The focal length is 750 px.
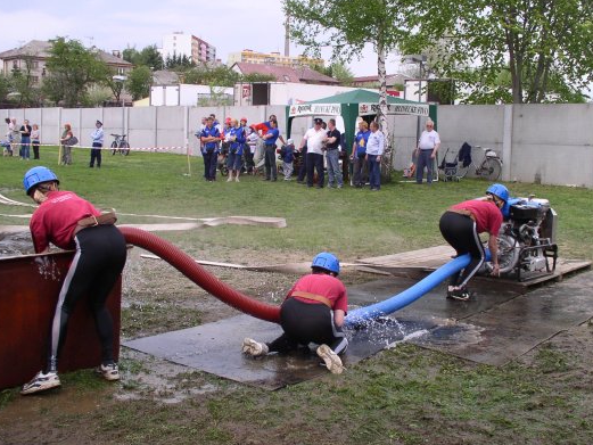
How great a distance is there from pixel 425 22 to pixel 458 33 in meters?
1.72

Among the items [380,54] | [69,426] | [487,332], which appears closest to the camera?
[69,426]

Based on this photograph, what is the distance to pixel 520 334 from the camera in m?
7.13

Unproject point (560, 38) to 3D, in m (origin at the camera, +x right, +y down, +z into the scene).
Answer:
(7.89, -5.51, 22.16)

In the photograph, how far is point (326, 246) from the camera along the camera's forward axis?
11634 millimetres

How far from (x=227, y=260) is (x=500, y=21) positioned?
1487cm

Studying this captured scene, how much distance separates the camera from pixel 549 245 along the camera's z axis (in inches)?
376

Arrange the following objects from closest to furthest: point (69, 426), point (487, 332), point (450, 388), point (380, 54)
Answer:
1. point (69, 426)
2. point (450, 388)
3. point (487, 332)
4. point (380, 54)

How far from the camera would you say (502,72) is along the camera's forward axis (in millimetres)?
26303

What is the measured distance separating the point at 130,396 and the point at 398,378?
6.63 feet

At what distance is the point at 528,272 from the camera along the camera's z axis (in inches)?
379

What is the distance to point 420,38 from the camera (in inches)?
874

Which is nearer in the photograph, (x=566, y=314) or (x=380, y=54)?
(x=566, y=314)

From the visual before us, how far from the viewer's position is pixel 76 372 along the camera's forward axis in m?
5.70

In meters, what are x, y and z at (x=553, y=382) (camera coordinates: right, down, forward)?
(1.98, 1.24, 5.75)

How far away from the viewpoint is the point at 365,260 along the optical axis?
10.4 m

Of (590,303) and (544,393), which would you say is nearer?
(544,393)

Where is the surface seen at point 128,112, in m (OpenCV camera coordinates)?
(-9.37, -6.15, 41.87)

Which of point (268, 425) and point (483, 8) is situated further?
point (483, 8)

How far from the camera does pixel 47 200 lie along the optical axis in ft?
18.0

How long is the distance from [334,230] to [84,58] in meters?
65.9

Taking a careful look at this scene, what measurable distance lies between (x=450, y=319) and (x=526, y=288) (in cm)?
185

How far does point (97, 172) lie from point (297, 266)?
55.2 feet
